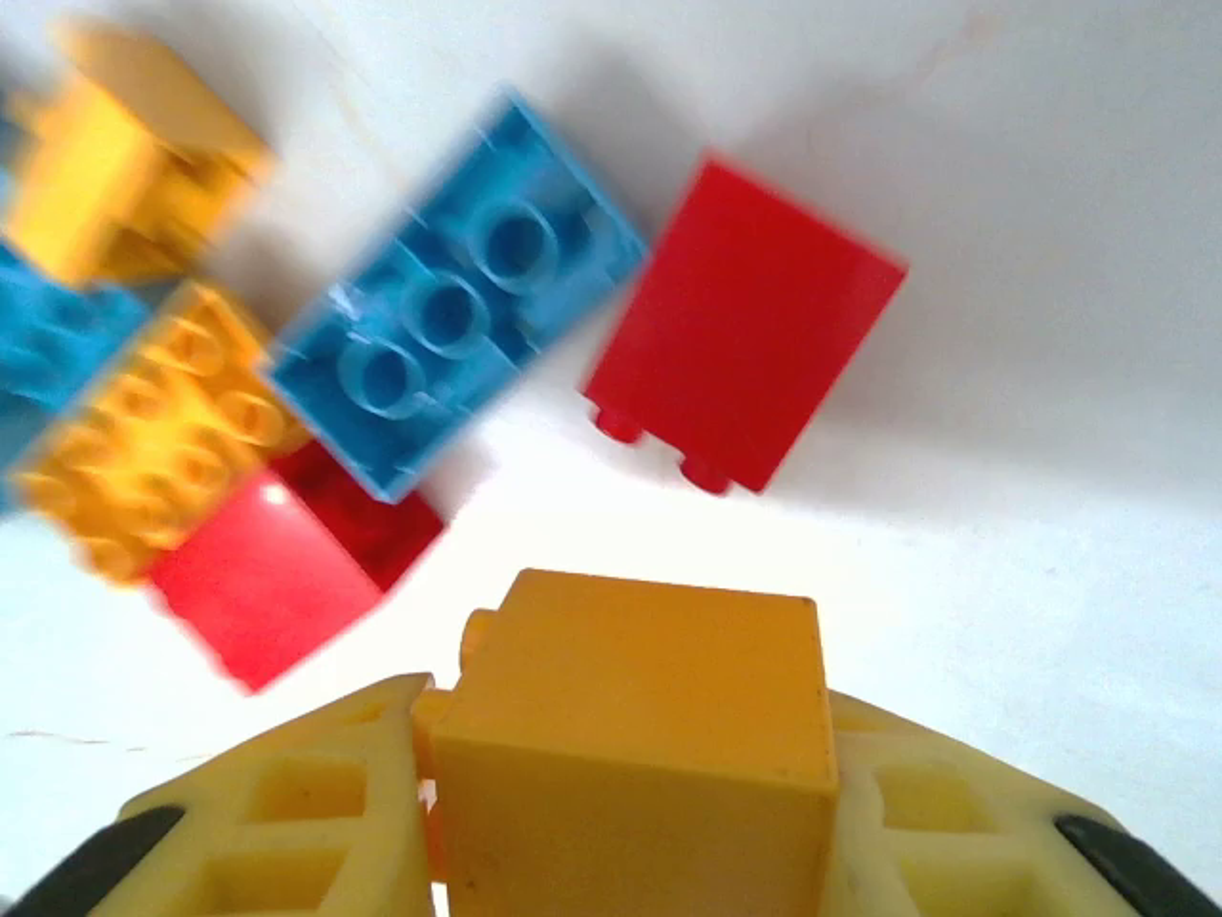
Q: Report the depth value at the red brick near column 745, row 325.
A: 11 cm
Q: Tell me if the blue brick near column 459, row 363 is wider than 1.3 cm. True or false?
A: true
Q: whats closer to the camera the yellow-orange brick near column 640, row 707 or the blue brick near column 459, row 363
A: the yellow-orange brick
